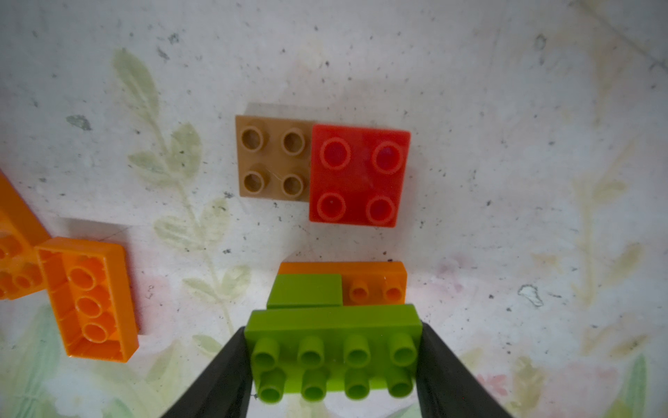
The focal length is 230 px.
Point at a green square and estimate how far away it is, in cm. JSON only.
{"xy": [305, 289], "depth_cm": 10.2}
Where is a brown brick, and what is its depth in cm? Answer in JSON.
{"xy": [274, 155], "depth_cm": 9.5}
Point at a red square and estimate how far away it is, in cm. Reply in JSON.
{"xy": [359, 175], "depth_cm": 7.6}
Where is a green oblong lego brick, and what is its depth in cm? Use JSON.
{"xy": [333, 348], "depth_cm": 8.5}
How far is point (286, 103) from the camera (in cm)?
9.8
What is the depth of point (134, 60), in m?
0.09
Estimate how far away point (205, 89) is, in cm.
9.7
